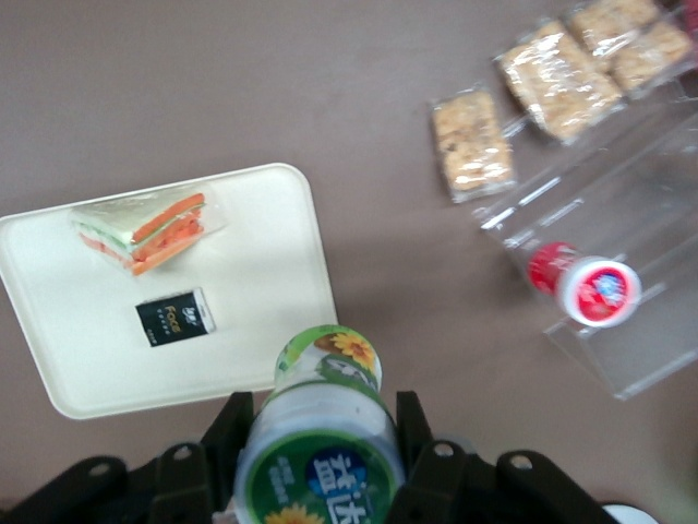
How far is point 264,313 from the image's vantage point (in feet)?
1.678

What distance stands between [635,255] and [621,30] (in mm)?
244

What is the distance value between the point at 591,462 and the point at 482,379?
0.654ft

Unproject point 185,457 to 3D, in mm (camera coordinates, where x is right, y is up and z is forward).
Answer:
(-41, -48, 103)

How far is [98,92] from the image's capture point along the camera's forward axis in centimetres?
45.4

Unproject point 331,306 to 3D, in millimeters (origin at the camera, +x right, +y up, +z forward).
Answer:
(-27, -52, 507)

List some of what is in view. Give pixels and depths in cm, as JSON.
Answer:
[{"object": "green gum", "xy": [322, 438], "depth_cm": 12.1}]

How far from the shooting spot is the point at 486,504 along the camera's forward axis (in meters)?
0.095

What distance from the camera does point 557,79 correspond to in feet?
1.363

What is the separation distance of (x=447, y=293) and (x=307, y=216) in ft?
0.623

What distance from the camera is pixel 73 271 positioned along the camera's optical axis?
50.1 centimetres

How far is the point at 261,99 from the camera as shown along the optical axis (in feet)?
1.492

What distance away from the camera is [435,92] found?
0.450 meters

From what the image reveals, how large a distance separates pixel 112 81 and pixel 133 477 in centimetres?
47.6

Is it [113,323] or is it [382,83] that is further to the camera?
[113,323]

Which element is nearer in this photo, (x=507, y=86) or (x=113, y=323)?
(x=507, y=86)

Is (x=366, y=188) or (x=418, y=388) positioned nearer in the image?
(x=366, y=188)

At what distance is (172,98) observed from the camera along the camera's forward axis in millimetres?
456
